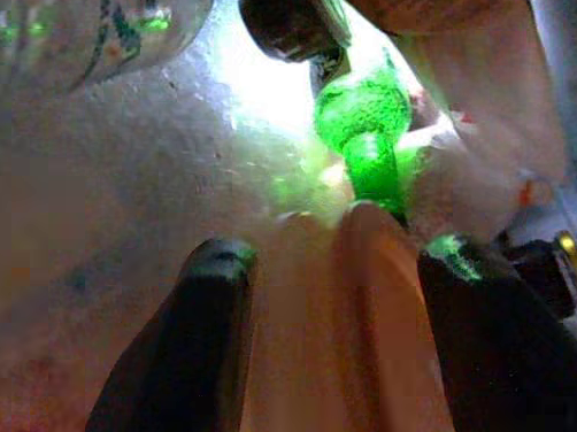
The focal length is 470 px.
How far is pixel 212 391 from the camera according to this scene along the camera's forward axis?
0.062 metres

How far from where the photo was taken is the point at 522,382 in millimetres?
60

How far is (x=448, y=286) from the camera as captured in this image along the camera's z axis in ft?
0.270

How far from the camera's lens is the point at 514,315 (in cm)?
6.7

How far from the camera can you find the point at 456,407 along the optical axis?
7.7 cm

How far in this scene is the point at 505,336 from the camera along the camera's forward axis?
0.065 meters

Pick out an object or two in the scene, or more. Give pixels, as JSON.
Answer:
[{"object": "orange packet", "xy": [358, 356]}]

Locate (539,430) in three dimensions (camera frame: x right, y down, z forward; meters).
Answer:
(0.032, 0.027, 0.056)

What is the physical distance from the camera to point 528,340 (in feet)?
0.207

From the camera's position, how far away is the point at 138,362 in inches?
2.53
